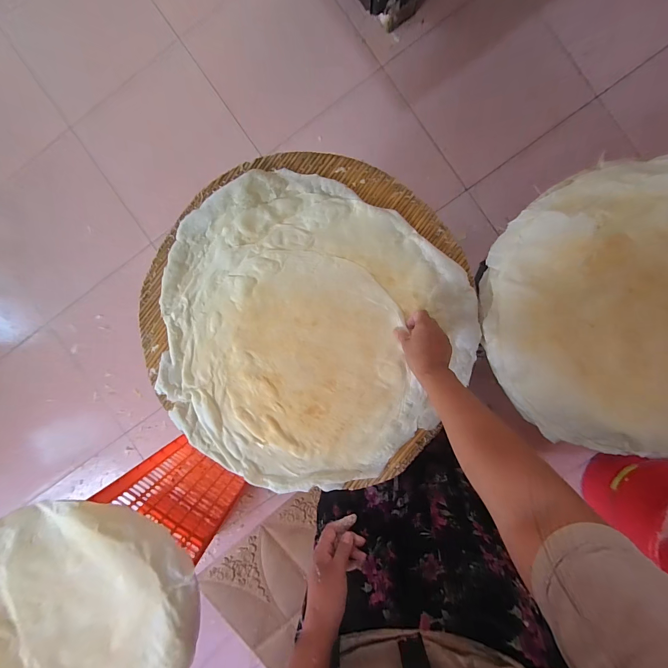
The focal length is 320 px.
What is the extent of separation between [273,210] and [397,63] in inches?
32.68

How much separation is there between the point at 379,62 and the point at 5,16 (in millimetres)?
1333

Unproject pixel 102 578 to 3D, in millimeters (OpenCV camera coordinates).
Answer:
(-444, 469, 610)

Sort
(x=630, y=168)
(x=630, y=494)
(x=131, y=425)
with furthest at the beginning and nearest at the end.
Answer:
1. (x=131, y=425)
2. (x=630, y=494)
3. (x=630, y=168)

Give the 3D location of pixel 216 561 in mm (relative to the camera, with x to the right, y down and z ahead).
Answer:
(-430, 833, 1164)

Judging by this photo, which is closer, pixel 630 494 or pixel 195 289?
pixel 195 289

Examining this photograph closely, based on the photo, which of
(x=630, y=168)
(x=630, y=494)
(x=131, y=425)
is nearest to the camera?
(x=630, y=168)

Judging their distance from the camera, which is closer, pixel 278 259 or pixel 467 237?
pixel 278 259

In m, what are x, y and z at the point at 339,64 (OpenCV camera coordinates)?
(0.019, -0.880, 1.038)

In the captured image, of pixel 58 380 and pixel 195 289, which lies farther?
pixel 58 380

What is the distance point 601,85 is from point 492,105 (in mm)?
364

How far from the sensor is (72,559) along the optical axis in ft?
2.01

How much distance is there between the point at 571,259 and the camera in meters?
0.54

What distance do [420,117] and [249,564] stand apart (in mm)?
1664

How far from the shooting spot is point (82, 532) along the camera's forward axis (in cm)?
59.5

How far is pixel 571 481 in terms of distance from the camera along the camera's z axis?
1096mm

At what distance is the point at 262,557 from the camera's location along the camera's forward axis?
115.4 cm

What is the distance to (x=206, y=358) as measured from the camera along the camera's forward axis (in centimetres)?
63.1

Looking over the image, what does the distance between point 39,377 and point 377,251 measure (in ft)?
5.06

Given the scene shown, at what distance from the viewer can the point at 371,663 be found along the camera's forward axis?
0.42m

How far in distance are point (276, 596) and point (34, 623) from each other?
76.1 centimetres

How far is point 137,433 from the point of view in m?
1.16

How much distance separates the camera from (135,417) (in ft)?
3.87
